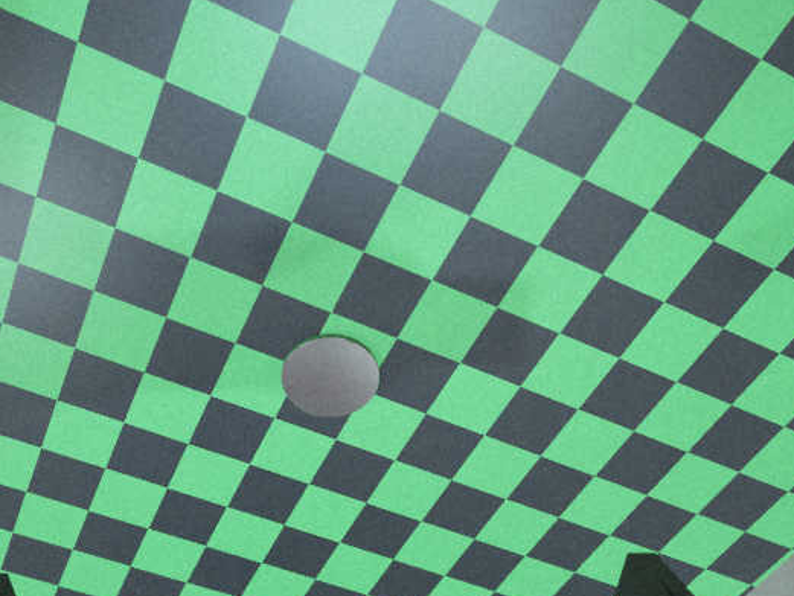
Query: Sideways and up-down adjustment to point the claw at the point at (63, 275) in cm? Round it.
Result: 6 cm left, 2 cm up
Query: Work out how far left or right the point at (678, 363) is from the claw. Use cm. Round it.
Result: 9 cm right
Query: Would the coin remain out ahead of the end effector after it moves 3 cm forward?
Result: Yes
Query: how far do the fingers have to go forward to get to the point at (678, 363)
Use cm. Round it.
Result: 6 cm
